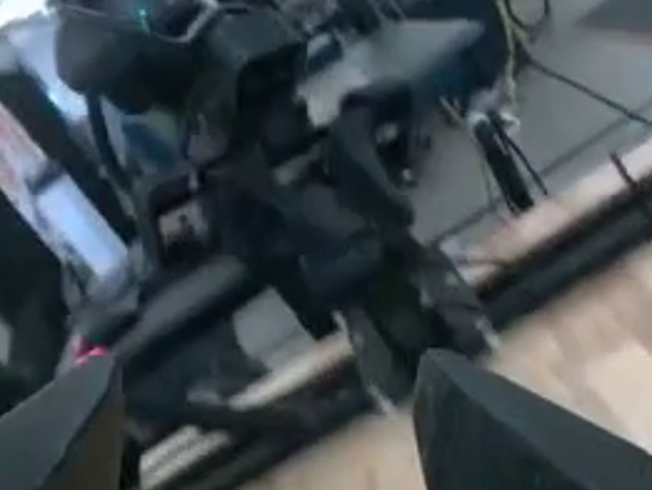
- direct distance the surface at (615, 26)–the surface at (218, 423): 360.4 cm.
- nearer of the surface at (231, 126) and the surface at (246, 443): The surface at (231, 126).
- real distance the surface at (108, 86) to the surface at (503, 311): 41.6 cm.
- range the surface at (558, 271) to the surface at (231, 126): 37.6 cm.
